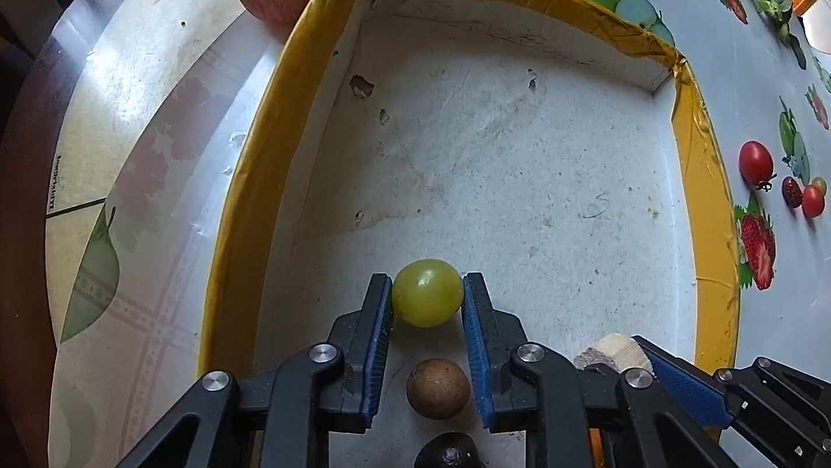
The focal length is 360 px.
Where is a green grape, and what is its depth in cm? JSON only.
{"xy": [429, 286], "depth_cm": 10.6}
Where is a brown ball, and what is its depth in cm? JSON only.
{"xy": [438, 386], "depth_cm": 10.1}
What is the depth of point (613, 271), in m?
0.14
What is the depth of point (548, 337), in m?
0.13
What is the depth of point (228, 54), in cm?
15.5
